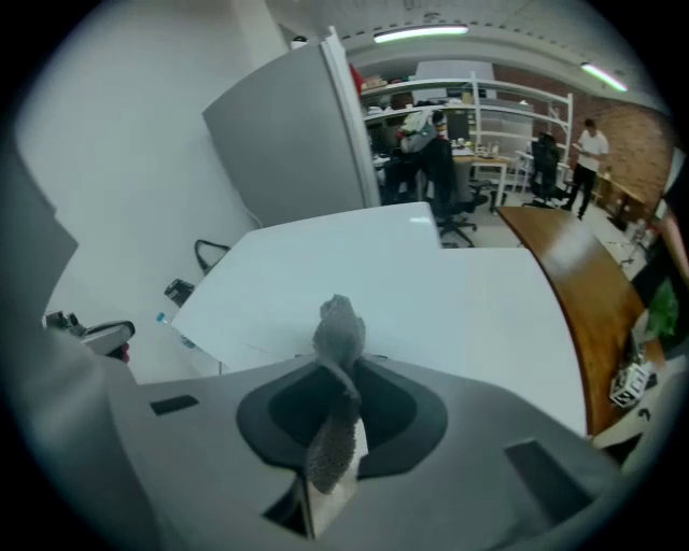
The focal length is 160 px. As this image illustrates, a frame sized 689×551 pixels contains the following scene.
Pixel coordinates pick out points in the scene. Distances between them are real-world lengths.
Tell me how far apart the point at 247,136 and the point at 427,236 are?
0.678 m

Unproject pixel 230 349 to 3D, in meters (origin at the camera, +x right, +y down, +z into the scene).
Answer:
(-0.132, 0.090, 0.155)

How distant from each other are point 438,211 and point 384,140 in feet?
5.323

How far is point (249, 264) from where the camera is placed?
0.283 metres

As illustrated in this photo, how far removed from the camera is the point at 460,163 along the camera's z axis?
96.5cm

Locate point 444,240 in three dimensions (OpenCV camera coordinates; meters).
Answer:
(1.127, -0.359, 1.665)

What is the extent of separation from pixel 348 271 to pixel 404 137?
1.432 meters

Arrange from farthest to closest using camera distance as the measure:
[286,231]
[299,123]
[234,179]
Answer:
[234,179] → [299,123] → [286,231]

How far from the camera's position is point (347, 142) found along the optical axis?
1.467 feet

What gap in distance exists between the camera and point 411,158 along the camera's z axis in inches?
54.51

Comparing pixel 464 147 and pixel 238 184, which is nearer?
pixel 238 184

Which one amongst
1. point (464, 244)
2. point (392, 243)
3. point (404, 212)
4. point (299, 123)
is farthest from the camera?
point (464, 244)

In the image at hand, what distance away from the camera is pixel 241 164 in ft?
1.655

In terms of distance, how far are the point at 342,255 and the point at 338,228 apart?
8.0 centimetres

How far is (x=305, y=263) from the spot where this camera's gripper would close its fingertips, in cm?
15.3

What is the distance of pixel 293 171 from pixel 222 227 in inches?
16.13

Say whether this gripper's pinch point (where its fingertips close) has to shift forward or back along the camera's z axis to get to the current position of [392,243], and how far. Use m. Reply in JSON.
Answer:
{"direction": "forward", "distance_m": 0.106}

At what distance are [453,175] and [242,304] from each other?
1550mm

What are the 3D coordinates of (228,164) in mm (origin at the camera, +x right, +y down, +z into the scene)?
(-469, -437, 501)

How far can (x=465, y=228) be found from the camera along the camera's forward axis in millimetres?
1676

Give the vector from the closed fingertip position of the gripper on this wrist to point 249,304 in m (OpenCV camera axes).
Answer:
(-0.125, -0.009, 0.096)

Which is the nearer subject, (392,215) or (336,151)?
(392,215)

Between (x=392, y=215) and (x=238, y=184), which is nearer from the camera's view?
(x=392, y=215)

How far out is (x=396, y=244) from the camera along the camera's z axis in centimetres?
20.8

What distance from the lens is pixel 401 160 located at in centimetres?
147.6

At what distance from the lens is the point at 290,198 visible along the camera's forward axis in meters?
0.606

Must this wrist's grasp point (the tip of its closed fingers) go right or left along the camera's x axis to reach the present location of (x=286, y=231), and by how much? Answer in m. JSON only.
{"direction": "left", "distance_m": 0.118}
